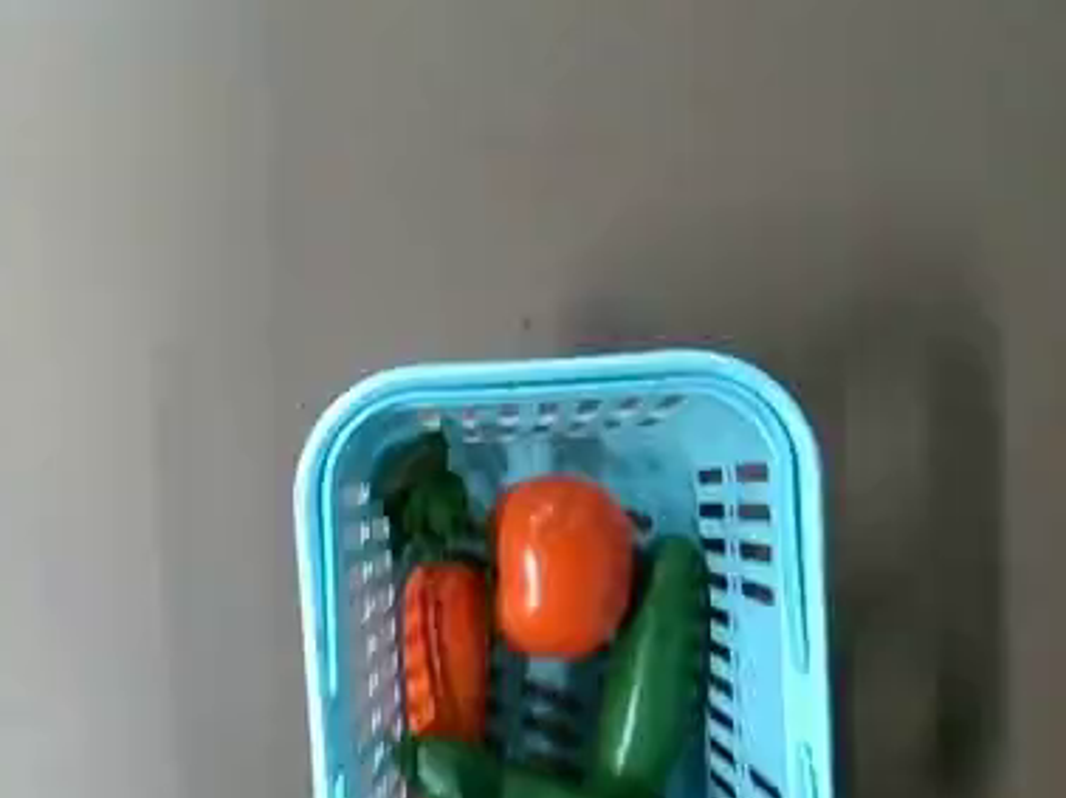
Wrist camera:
required jaw opening for the tomato (centimetres) = 7
the light-blue shopping basket camera depth (centimetres) = 43
distance from camera to the tomato (centimetres) = 49
